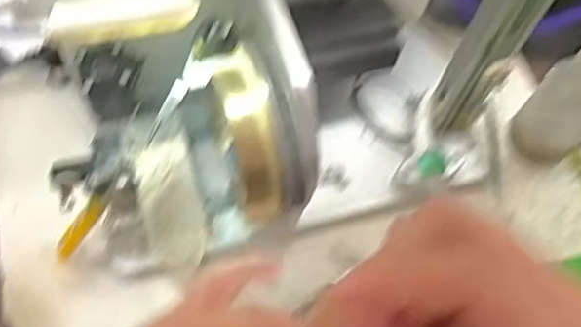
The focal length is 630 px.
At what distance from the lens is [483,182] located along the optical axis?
57.7 centimetres

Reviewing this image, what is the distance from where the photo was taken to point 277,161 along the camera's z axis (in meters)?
0.398

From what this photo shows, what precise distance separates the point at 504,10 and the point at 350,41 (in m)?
0.130

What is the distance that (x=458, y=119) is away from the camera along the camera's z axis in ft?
1.887

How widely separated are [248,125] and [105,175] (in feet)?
0.372

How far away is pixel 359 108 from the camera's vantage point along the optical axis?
606 mm

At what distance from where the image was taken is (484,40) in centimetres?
46.8

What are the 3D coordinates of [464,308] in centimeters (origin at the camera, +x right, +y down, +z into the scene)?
(4.5, 3.8, 17.9)

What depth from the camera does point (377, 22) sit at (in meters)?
0.525

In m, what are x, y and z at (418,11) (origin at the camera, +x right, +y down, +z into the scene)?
(0.124, -0.153, 0.632)

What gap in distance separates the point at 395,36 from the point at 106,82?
0.788 feet

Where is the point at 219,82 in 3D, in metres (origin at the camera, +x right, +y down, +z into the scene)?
(-0.050, -0.056, 0.423)

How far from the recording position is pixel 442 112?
0.558m

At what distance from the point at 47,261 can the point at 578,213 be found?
469mm

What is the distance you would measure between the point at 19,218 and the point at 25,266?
0.046m

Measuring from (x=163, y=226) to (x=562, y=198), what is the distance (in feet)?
1.181

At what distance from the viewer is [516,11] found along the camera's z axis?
0.439m

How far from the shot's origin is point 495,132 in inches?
22.71
